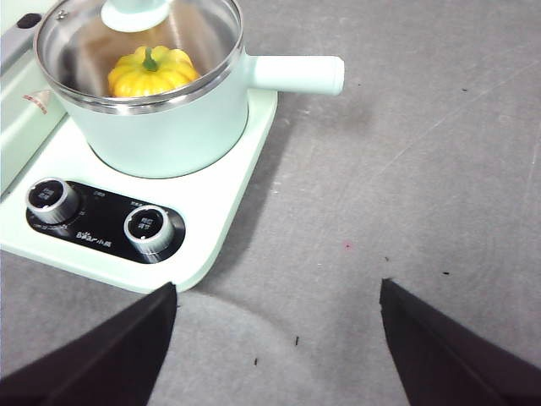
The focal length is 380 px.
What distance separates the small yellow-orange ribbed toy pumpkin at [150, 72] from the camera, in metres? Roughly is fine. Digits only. 0.33
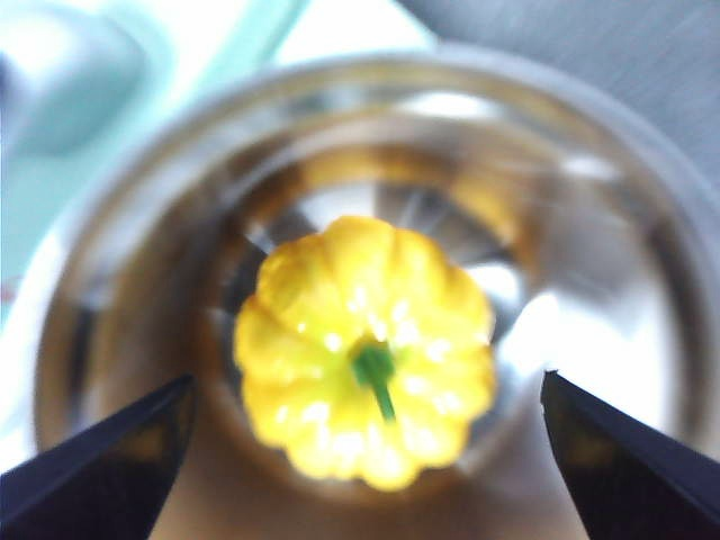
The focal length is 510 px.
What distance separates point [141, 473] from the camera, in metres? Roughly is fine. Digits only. 0.10
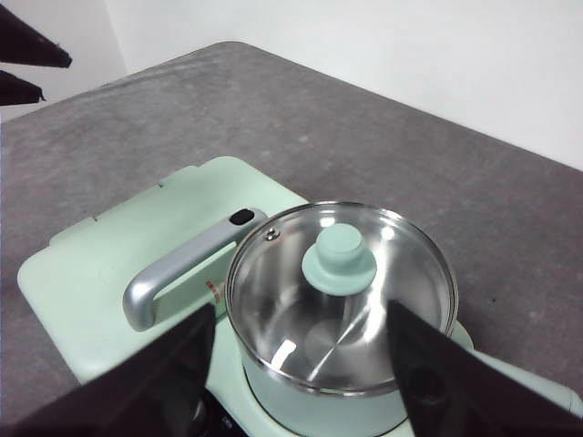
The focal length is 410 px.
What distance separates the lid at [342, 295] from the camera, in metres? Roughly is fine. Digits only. 0.26
